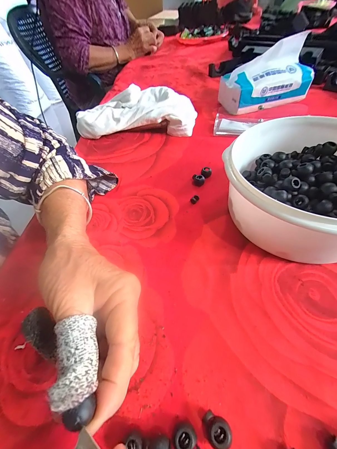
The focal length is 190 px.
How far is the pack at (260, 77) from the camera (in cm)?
39.2
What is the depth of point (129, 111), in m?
0.367
